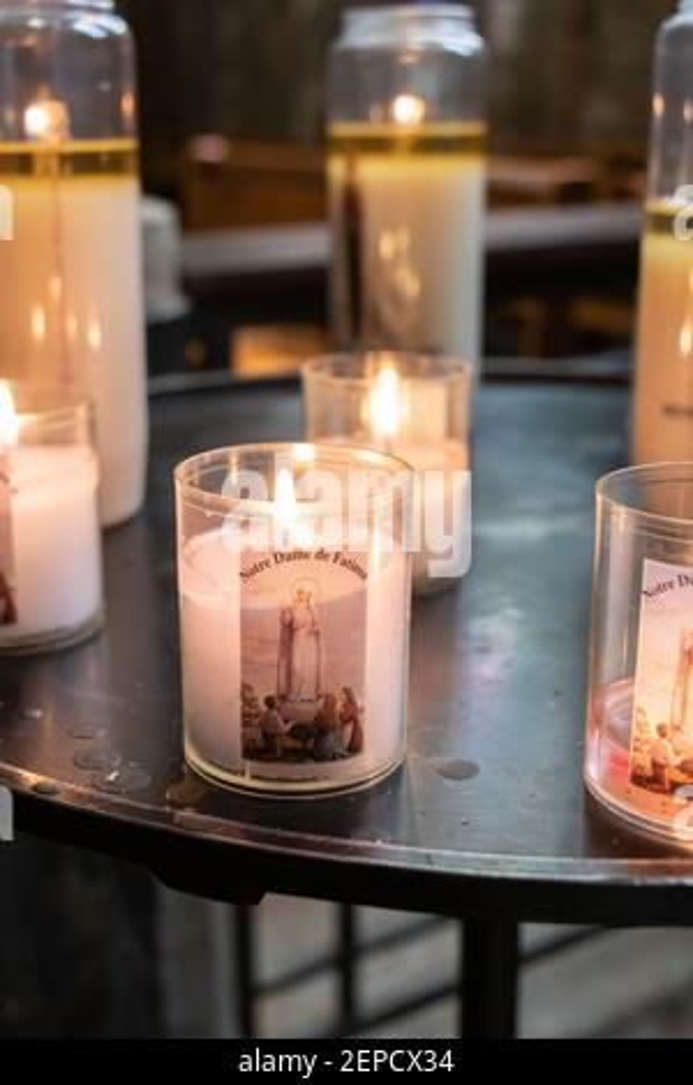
For my depth test, please say which of the candle flame at (386, 405) and the paper label on candle at (303, 661) is the farther object.
=> The candle flame
For my depth test, please say which of the glass candle holder at (292, 617) and the blurred candle in background at (410, 435) is the farther object.
=> The blurred candle in background
For my depth test, please say which of the point at (319, 834) and the point at (8, 91) is the farther object.
=> The point at (8, 91)
Checking: how far is the point at (135, 709) from my camera right now?
=> About 57.3 centimeters
Could you estimate how far the candle jar rim at (301, 460) is from the camera?
=> About 58.2 centimeters
